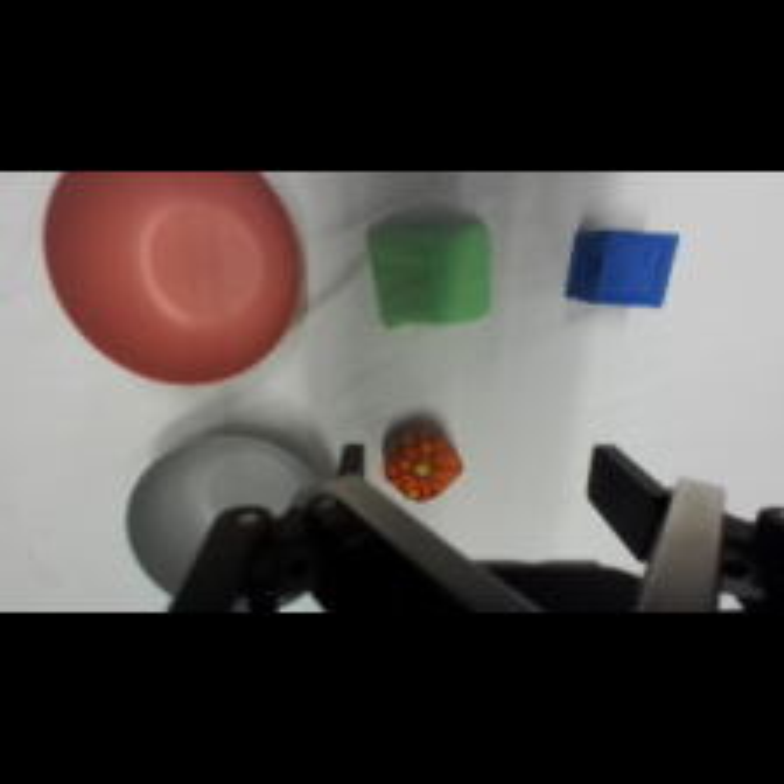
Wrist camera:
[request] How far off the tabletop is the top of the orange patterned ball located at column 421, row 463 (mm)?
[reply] 51 mm
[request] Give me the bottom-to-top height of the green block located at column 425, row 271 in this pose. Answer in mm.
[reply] 41 mm
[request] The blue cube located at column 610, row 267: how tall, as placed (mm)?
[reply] 56 mm
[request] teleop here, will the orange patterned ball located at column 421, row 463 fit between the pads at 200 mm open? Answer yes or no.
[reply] Yes
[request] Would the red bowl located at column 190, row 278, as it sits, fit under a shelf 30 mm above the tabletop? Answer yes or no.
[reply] No
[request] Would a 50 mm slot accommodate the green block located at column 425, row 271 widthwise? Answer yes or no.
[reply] No
